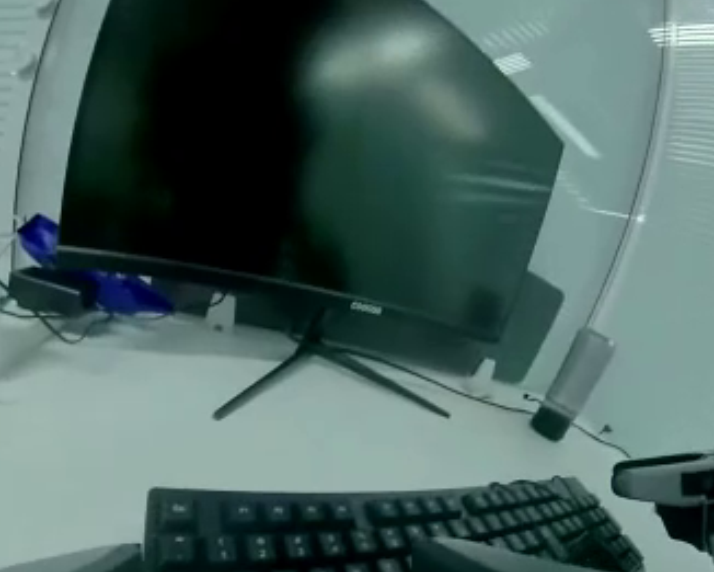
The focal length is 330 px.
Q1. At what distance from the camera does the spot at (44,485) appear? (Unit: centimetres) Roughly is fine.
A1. 12 centimetres

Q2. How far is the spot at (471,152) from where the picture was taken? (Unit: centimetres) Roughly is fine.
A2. 42 centimetres

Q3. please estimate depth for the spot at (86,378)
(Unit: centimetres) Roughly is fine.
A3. 23 centimetres

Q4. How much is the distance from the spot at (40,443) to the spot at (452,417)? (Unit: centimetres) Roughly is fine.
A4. 47 centimetres

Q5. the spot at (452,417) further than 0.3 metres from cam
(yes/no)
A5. Yes

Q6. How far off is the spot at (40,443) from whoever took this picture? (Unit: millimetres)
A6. 143 millimetres

